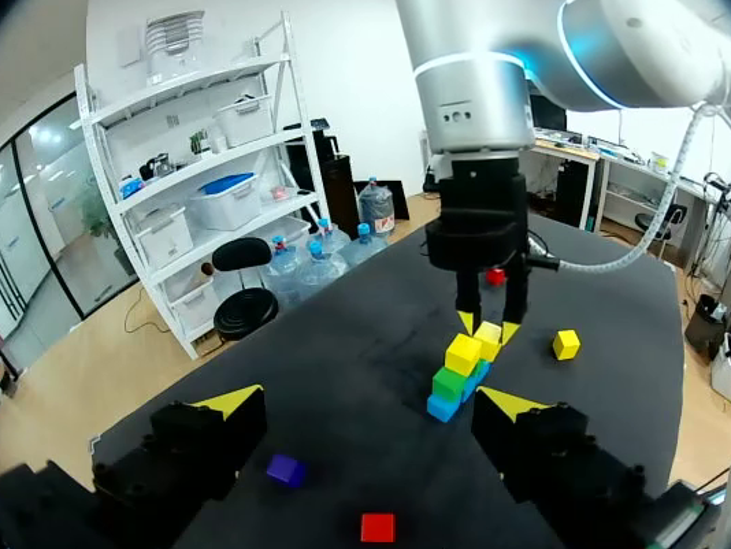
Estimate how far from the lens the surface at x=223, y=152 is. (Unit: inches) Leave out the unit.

49.2

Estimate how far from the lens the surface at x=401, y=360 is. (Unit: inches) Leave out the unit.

15.5

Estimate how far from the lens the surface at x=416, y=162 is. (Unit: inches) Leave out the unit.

108.2

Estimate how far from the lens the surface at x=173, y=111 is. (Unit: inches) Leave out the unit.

48.8

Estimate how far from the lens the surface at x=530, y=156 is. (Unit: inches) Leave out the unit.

99.7

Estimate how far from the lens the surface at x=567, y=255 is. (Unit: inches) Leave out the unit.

21.4

